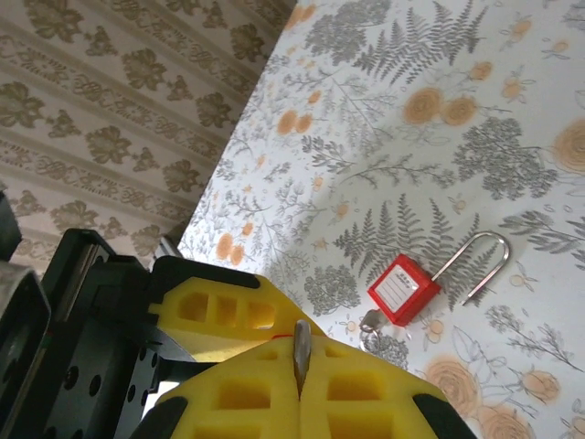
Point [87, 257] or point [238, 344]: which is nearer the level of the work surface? Point [238, 344]
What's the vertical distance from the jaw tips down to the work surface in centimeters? 20.7 cm
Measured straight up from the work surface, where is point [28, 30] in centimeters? 30.6 cm
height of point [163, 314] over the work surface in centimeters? 22.3 cm
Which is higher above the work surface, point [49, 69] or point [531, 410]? Point [49, 69]
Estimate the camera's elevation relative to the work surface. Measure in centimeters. 27.8 cm
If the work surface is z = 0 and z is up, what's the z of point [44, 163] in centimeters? 22.7 cm
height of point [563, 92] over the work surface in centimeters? 0.0 cm
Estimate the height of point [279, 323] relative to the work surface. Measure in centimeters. 18.8 cm
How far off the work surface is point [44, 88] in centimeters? 26.5 cm
